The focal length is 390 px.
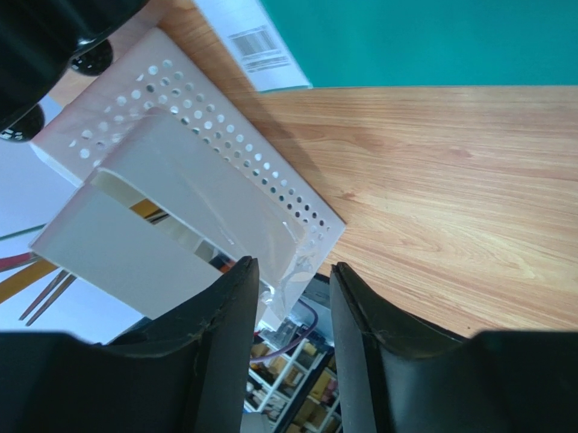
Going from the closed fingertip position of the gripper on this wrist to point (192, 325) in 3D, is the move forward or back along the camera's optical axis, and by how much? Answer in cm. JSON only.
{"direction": "back", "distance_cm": 7.0}

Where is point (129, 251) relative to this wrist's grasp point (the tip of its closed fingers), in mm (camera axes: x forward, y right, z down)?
(35, -77, 0)

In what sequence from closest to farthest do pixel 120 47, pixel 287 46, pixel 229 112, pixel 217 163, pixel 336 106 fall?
1. pixel 287 46
2. pixel 336 106
3. pixel 217 163
4. pixel 229 112
5. pixel 120 47

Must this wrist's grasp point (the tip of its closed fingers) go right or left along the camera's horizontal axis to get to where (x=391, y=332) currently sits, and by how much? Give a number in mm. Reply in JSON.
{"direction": "right", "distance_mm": 18}

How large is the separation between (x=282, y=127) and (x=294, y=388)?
4.57m

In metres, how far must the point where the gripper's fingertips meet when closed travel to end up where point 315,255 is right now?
0.14

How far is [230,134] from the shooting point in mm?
251

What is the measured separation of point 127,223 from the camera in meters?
0.18

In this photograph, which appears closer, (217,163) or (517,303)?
(217,163)

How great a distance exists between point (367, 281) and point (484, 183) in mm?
250

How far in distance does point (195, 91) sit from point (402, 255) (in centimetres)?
19.3

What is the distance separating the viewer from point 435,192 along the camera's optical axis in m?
0.21

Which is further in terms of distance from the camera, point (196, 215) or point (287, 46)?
point (196, 215)

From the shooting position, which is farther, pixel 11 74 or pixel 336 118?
pixel 336 118

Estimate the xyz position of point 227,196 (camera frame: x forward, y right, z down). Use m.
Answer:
(0.223, -0.035, -0.012)

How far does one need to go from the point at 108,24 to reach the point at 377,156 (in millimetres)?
143

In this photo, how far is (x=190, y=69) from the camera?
0.23 m

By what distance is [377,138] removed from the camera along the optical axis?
19.9 centimetres

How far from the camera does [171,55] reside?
224 mm

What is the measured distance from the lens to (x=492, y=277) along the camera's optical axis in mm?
244

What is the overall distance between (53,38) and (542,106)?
0.619 feet

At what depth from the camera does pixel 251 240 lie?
0.750 ft

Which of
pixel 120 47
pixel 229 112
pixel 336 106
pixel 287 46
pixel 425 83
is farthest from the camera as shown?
pixel 120 47

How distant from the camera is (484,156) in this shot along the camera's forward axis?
0.16 m

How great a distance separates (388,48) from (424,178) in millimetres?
92

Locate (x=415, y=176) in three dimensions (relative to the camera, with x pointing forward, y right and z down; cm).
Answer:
(20.5, 6.7, -2.1)

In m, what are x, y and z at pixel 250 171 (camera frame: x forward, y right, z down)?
(0.261, -0.025, -0.030)
